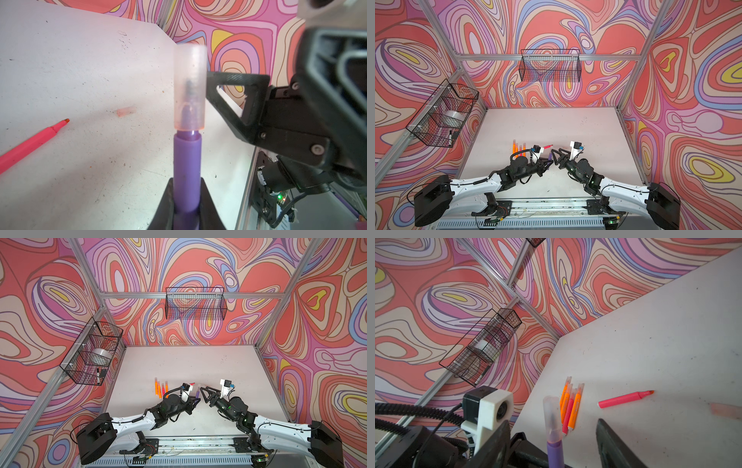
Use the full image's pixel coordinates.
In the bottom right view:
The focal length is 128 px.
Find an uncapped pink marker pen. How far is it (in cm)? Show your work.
Pixel: (624, 399)
Edges: (599, 405), (653, 392)
Apparent size = √((653 − 599)² + (405 − 392)²) = 56 px
True size ≈ 11.8 cm
Depth = focal length × true size / apparent size = 128 × 11.8 / 56 = 27.0 cm
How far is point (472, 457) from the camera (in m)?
0.063
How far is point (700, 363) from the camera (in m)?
0.230
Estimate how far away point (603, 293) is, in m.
0.581
